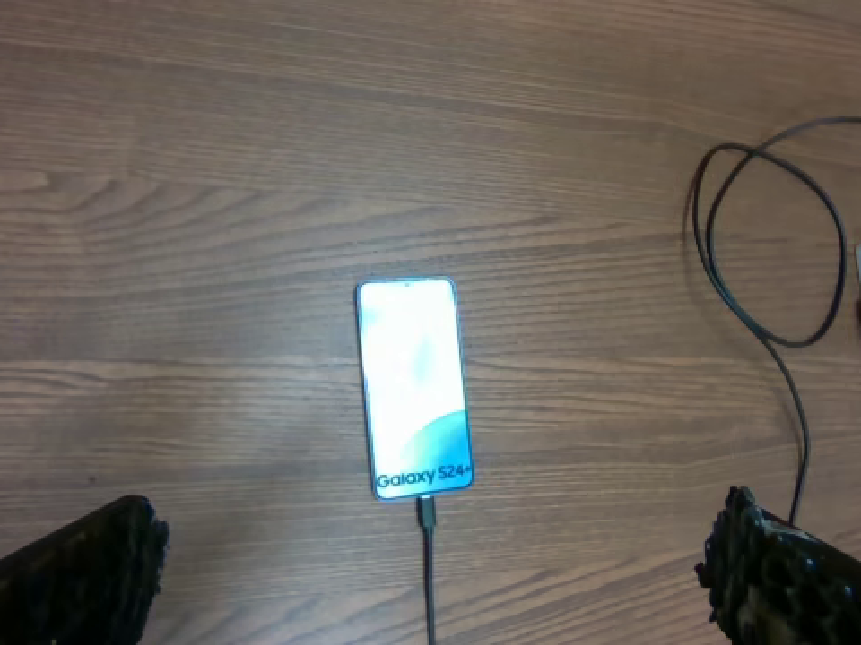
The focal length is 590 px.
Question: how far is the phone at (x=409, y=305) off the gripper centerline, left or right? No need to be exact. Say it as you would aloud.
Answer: Left: one inch

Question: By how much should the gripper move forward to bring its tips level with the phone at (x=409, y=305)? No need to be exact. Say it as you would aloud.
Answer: Thirteen inches

